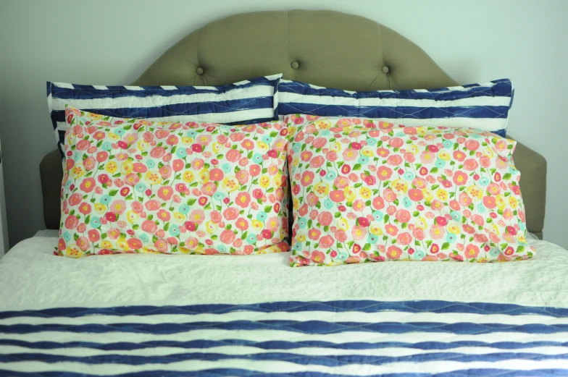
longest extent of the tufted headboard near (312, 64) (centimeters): 154.9
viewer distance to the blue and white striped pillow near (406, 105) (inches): 97.1
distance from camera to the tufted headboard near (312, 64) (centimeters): 260.9
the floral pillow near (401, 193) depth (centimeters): 219.3
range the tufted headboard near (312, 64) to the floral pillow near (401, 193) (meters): 0.617
